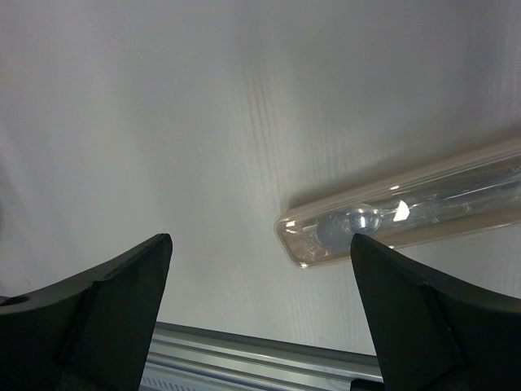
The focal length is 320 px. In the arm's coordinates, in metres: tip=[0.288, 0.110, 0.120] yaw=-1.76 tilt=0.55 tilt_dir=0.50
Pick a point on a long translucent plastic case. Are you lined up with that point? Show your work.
Long translucent plastic case: pixel (469, 193)
Where the gripper would land: (314, 165)
Offset right in the picture ≈ 0.104 m
Offset up in the picture ≈ -0.004 m
Picture right, in the arm's axes = (cos(yaw), sin(yaw)) = (cos(-1.76), sin(-1.76)) = (-0.188, -0.982)
Picture up, in the arm's axes = (-sin(yaw), cos(yaw)) = (0.982, -0.188)
Move = offset right * picture right + offset up * picture up = 0.104 * (-0.188, -0.982) + (-0.004) * (0.982, -0.188) = (-0.023, -0.101) m
Target = tip + move = (0.288, 0.110) + (-0.023, -0.101) = (0.265, 0.009) m
Length of the move = sqrt((-0.023)^2 + (-0.101)^2) = 0.104 m
Lined up (within 0.02 m)? 0.104 >= 0.02, so no
